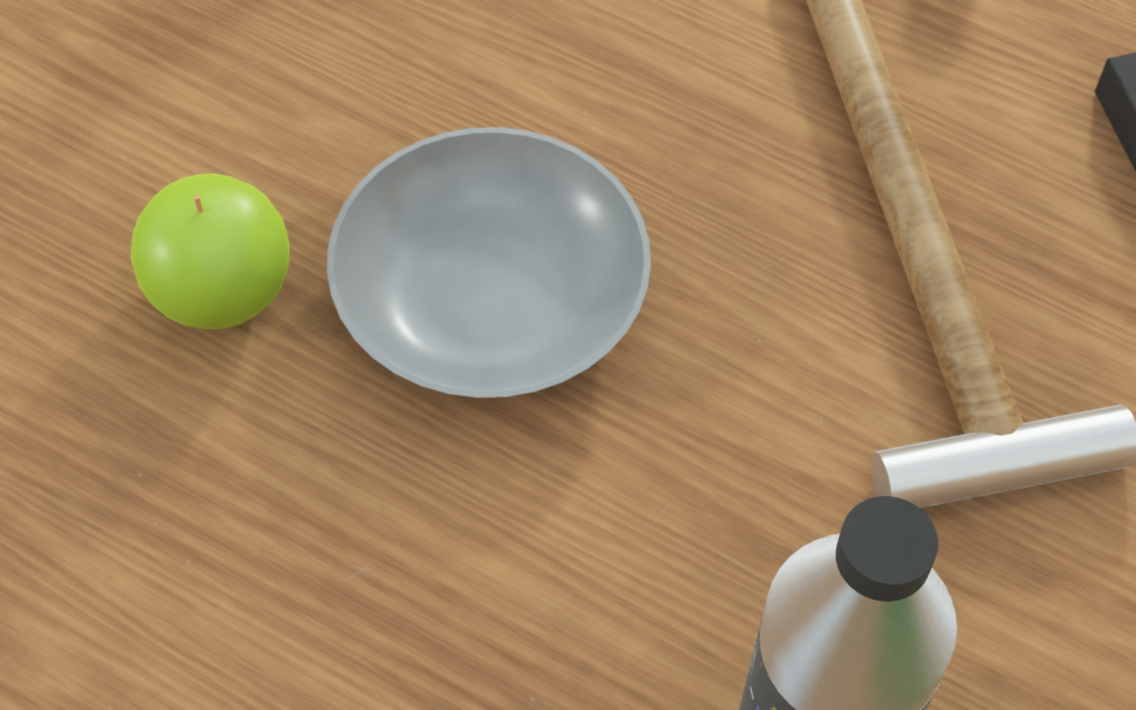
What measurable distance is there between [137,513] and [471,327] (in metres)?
0.17

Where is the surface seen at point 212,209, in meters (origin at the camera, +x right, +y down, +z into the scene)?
(-0.151, -0.062, 0.835)

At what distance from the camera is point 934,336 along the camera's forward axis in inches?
33.94

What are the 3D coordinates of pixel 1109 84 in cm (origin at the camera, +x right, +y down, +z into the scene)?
(25.9, -12.9, 93.5)

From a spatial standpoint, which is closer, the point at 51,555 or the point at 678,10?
the point at 51,555

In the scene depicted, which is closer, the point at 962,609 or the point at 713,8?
the point at 962,609

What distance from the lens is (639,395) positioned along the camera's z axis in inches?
34.02

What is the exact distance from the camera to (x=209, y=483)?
2.754 ft

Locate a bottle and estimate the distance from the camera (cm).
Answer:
[856,619], 62.0 cm

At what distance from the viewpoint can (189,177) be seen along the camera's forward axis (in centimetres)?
85.4

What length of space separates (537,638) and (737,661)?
82 millimetres

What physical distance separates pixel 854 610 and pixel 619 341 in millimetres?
281

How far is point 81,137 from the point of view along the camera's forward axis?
3.059 ft

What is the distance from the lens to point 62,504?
2.734 feet

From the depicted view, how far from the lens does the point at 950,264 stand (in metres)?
0.87

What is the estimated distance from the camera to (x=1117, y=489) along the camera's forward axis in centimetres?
84.3

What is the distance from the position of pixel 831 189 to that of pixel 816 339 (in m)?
0.08

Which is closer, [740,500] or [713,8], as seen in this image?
[740,500]
